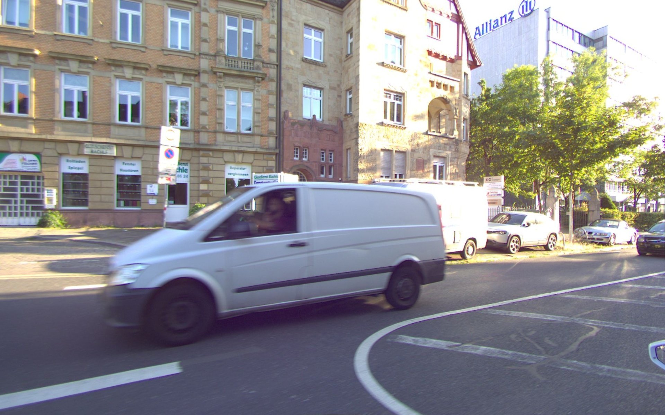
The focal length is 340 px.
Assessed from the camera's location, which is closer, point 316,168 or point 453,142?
point 316,168

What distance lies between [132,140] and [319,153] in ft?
32.4

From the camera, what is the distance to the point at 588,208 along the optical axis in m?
26.7

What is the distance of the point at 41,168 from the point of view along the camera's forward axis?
1602 cm

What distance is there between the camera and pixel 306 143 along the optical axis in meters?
20.3

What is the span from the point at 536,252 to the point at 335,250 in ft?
38.9

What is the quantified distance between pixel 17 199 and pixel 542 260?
878 inches

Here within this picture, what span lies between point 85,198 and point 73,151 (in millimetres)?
2316

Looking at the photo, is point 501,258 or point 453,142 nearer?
point 501,258

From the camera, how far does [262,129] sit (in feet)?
62.3

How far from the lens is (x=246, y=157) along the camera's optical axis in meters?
19.0

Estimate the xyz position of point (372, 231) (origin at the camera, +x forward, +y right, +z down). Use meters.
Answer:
(4.96, 0.55, 0.30)

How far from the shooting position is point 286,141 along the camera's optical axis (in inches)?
770

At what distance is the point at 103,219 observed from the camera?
1673 centimetres

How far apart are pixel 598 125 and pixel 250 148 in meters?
17.6

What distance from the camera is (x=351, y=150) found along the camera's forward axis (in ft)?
66.7

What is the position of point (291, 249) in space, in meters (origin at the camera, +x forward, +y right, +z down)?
(4.32, -0.56, 0.48)

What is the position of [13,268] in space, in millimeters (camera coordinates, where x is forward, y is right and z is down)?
(7046, -6643, 1173)

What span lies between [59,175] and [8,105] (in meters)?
3.59

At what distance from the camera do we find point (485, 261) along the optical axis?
33.9 ft

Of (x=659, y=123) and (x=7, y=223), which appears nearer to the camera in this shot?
(x=7, y=223)

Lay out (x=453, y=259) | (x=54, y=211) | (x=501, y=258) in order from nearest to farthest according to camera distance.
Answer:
1. (x=453, y=259)
2. (x=501, y=258)
3. (x=54, y=211)

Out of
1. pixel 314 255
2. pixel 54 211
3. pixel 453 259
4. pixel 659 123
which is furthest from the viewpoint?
pixel 659 123
